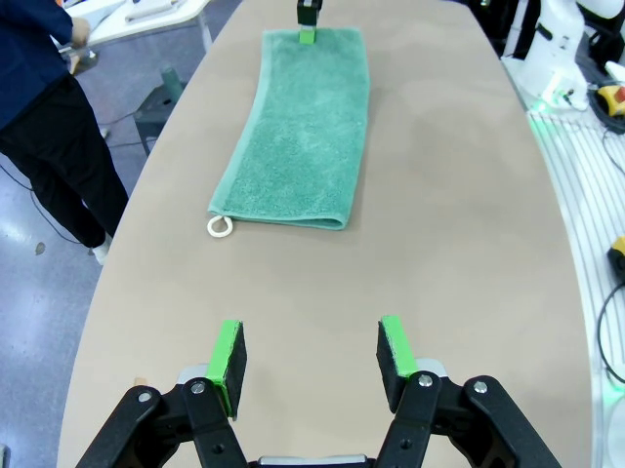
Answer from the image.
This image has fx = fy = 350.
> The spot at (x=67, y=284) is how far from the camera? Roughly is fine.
141 cm
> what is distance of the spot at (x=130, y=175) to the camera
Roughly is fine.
170 cm
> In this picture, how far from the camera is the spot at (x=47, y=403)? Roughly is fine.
112 cm
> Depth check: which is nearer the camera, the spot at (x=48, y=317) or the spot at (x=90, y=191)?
the spot at (x=90, y=191)
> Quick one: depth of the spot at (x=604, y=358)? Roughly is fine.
40 cm
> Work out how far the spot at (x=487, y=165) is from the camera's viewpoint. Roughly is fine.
44 cm
